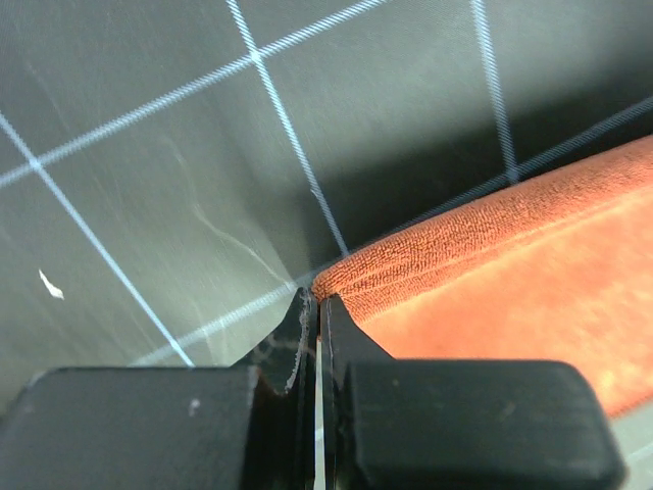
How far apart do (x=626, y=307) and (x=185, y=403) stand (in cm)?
30.3

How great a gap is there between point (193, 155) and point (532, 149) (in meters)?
0.18

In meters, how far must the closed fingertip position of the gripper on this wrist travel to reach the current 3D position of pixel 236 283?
0.07

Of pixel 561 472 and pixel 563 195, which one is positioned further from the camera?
pixel 563 195

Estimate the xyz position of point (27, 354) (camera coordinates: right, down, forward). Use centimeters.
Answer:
(-15.1, 5.4, 19.8)

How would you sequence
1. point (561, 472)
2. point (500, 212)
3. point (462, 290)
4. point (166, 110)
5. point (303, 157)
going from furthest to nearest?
1. point (462, 290)
2. point (303, 157)
3. point (166, 110)
4. point (500, 212)
5. point (561, 472)

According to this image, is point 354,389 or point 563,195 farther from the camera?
point 563,195

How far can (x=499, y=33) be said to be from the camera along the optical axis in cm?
19.2

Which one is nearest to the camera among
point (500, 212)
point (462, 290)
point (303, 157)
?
point (500, 212)

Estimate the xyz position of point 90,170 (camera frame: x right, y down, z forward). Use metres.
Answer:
(-0.104, -0.033, 0.174)

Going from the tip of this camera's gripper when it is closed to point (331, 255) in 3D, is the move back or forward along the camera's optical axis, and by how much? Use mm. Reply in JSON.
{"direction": "forward", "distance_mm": 68}

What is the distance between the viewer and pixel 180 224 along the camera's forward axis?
192 millimetres

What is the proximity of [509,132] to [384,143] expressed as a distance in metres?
0.07

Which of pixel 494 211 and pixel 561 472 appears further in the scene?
pixel 494 211

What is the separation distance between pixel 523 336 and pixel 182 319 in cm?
19.9

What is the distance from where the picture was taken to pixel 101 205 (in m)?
0.18

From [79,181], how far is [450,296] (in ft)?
0.62

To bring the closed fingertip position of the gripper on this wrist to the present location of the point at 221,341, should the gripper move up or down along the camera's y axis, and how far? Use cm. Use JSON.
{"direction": "down", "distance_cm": 3.4}

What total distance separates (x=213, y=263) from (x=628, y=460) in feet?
1.39

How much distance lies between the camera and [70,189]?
0.575 feet

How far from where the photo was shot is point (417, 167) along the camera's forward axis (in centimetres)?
20.9

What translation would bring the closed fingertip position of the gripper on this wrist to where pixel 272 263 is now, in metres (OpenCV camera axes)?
(-0.025, -0.009, 0.061)

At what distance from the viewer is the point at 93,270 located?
19.1 centimetres

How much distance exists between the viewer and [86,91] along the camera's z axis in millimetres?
163

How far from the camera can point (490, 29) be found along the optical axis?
0.19m

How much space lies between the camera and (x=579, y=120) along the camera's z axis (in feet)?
0.72

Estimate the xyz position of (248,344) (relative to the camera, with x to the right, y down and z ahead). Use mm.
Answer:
(-45, 55, 226)
